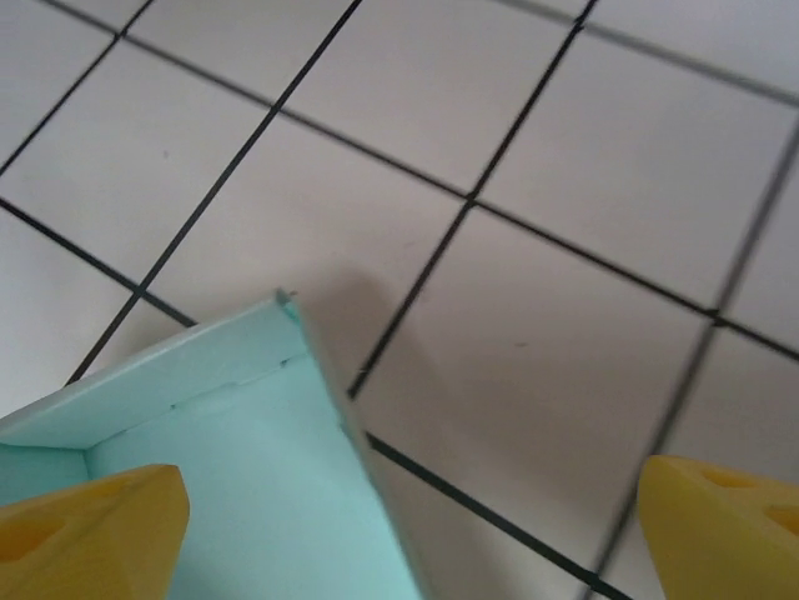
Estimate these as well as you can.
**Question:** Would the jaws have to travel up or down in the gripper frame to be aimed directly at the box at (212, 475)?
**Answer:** down

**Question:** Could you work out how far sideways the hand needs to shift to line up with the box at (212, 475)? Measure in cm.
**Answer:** left 7

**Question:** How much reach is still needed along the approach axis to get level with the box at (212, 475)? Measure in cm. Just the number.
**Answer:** 6

